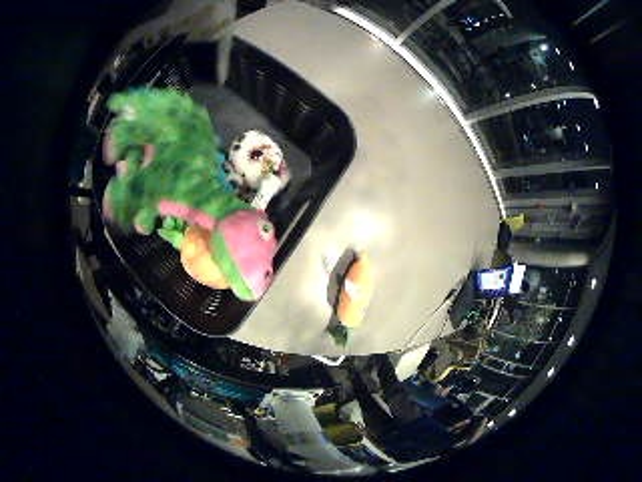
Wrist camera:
<question>How much further from the camera does the table near 412,181 appear to be than the black bin near 319,121?</question>
<answer>~20.9 centimetres</answer>
<question>How much further from the camera does the orange toy near 352,286 appear to be than the white toy near 257,161?</question>
<answer>~6.5 centimetres</answer>
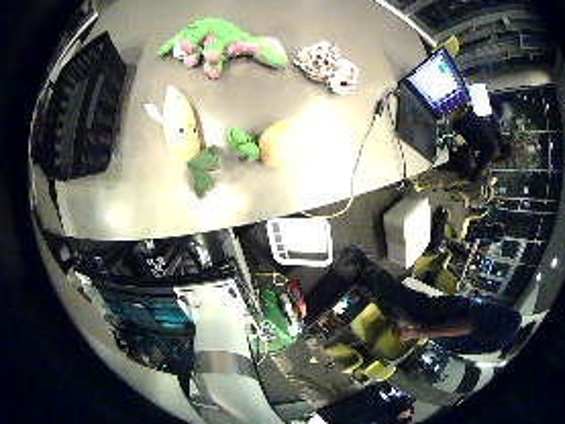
<question>How much further from the camera does the laptop near 431,92 appear to be than the white spotted toy near 327,64?</question>
<answer>~8.7 centimetres</answer>
<question>How much further from the camera does the white box near 404,231 appear to be than the grey table near 296,184?</question>
<answer>~71.8 centimetres</answer>
